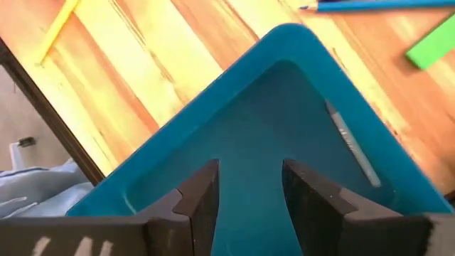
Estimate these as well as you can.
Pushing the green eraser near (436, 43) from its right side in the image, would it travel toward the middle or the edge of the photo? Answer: the middle
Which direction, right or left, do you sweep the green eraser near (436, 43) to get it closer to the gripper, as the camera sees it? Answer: left
